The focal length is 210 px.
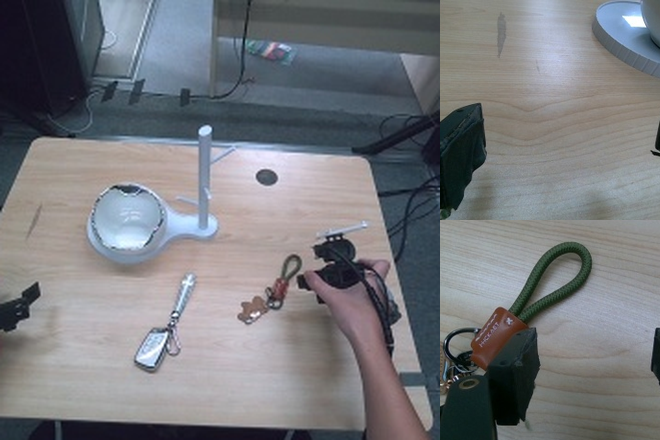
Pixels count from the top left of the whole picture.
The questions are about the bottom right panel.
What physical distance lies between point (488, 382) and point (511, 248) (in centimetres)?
11.6

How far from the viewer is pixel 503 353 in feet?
0.258

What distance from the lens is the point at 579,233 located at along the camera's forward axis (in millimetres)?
150

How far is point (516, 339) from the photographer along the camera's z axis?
0.090 meters

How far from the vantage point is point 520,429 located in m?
0.138

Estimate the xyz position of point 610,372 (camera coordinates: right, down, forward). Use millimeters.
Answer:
(40, 28, 134)

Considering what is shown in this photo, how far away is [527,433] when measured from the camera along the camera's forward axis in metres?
0.137

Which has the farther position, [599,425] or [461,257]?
[461,257]

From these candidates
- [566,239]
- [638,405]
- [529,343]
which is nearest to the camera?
[529,343]

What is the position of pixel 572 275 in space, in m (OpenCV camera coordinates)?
(0.017, -0.039, 0.147)

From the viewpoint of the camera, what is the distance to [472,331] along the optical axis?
0.146 m

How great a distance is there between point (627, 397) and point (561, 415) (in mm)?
45

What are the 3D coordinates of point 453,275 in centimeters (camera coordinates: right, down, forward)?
(-6.9, -3.9, 16.1)

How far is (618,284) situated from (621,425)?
0.308 feet

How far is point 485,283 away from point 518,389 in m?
0.105

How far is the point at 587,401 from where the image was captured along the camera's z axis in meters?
0.134

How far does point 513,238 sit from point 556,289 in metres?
0.051

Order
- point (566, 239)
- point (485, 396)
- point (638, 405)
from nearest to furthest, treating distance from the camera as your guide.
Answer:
point (485, 396)
point (638, 405)
point (566, 239)

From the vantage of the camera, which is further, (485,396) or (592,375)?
(592,375)

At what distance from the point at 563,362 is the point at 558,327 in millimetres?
24

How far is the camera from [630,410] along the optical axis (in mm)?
128

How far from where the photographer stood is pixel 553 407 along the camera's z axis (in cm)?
13.7

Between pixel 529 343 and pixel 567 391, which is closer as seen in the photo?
pixel 529 343
